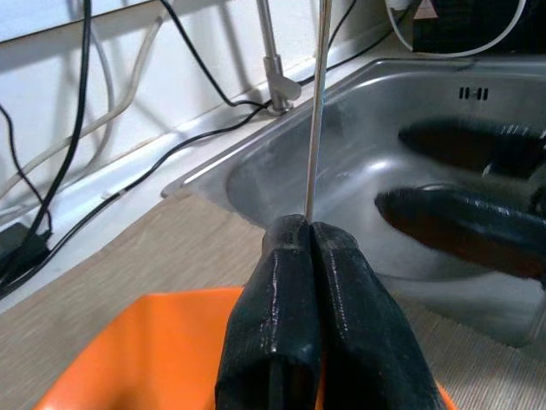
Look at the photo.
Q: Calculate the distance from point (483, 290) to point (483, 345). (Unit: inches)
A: 1.8 inches
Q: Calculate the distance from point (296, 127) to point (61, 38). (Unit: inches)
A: 12.8 inches
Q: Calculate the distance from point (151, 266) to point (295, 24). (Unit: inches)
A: 20.0 inches
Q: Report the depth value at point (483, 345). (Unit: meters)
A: 0.205 meters
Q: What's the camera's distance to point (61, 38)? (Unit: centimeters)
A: 38.8 centimeters
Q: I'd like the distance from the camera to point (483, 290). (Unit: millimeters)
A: 238 millimeters
